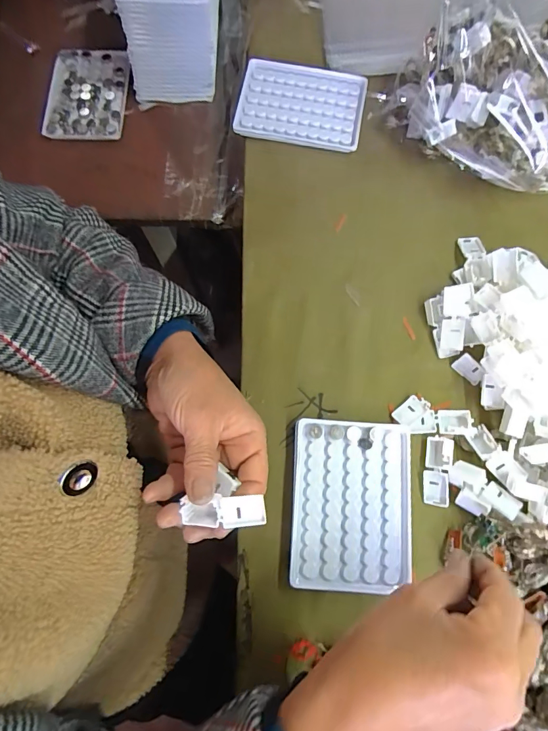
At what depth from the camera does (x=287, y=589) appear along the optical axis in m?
0.33

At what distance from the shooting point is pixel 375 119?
0.42 m

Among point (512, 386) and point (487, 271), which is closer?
point (512, 386)

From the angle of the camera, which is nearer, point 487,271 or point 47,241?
point 47,241

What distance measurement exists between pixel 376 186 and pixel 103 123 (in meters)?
0.33

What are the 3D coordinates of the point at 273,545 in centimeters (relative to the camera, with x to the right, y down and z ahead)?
(-0.1, 14.9, 33.3)

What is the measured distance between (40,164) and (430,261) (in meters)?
0.46

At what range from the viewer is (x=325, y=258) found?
39.4 centimetres

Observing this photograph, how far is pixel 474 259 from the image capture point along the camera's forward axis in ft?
1.25

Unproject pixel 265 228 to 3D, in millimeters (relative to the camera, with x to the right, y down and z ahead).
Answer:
(-9, -138, 405)

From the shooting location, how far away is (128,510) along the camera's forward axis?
0.27m

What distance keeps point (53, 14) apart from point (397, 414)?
66.1cm

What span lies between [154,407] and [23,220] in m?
0.17

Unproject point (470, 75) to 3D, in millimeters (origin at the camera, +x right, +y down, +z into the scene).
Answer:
(186, -274, 380)

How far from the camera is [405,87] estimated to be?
1.373 ft

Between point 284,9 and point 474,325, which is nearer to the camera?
point 474,325

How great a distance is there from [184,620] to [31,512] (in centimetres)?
33.0

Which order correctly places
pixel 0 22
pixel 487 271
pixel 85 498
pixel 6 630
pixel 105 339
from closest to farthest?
pixel 6 630
pixel 85 498
pixel 105 339
pixel 487 271
pixel 0 22

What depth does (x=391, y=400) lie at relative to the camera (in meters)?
0.36

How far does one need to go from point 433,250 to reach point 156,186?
0.32 metres

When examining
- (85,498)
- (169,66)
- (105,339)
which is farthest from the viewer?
(169,66)

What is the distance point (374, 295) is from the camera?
1.262 feet

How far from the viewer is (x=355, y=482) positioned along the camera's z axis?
33.1 cm
